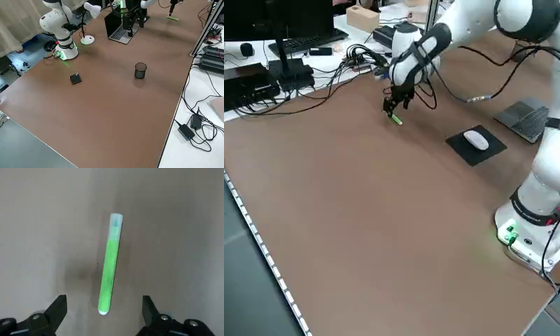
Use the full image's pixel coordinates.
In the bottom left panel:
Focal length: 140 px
Q: Quick one: gripper-relative move to the green pen @ column 110, row 264, all three components (mm)? Roughly is fine.
A: right by 5 mm, up by 35 mm, forward by 17 mm
